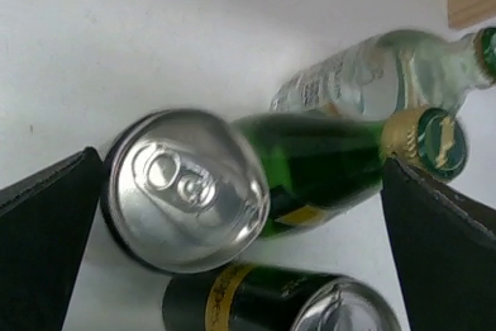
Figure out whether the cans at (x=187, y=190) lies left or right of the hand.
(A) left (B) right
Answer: A
